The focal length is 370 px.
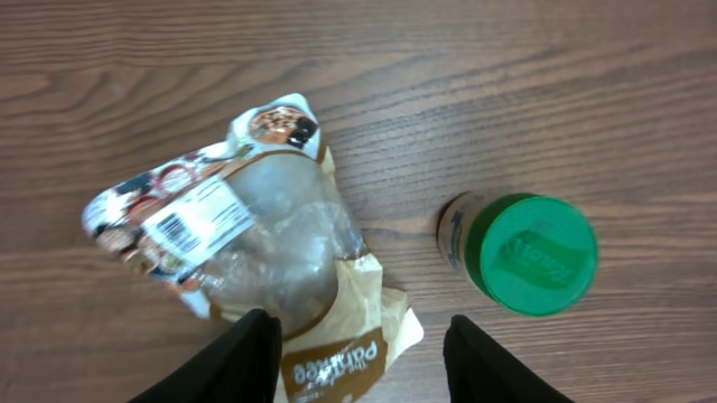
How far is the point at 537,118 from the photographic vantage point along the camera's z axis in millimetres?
272

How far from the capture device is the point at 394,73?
26.4cm

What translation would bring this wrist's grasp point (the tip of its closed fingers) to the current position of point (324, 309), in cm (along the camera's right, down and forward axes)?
(-2.2, 3.5, 13.8)

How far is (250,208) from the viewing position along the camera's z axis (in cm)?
22.1

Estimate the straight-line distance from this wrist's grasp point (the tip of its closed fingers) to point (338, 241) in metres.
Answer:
0.140

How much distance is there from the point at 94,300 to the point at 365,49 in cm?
26.8

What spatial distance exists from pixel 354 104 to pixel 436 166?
0.075 metres

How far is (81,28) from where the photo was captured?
249mm

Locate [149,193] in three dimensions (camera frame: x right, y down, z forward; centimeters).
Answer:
(-12.1, -0.5, 20.8)

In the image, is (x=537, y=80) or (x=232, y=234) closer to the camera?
(x=232, y=234)

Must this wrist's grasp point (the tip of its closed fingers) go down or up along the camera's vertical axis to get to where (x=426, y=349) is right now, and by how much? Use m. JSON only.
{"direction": "down", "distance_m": 0.080}

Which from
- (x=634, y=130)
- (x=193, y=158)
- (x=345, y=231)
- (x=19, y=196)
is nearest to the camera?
(x=193, y=158)

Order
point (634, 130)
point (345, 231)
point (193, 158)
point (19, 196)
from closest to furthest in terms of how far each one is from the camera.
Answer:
point (193, 158)
point (345, 231)
point (19, 196)
point (634, 130)

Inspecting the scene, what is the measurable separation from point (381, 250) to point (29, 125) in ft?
0.864

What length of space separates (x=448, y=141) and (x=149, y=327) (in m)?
0.260

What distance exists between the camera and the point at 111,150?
25.6cm

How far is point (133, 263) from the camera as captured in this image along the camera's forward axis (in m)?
0.215

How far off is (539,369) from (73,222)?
36.9 centimetres

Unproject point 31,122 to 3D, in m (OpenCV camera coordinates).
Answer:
(-0.229, -0.056, 0.251)

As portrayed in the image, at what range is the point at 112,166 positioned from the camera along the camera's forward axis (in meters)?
0.257

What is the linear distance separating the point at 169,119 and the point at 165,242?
0.097 metres

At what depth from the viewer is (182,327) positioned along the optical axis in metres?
0.267

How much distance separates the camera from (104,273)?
0.261 meters

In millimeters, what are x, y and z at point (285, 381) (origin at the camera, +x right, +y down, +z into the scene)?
(-46, 111, 224)

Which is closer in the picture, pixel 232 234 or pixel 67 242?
pixel 232 234

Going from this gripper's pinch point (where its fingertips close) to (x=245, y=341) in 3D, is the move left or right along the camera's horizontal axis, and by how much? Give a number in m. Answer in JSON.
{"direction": "left", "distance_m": 0.023}

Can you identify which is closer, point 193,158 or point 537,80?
point 193,158
